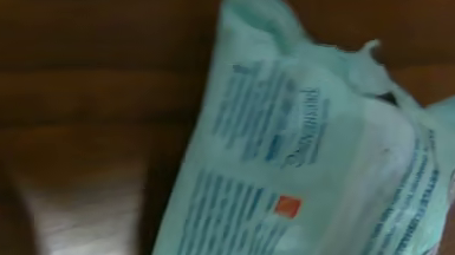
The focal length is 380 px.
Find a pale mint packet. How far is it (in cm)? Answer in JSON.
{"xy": [305, 178], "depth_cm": 10.0}
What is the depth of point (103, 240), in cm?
11.5
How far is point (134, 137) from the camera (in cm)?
11.1
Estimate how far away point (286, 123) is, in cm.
9.7
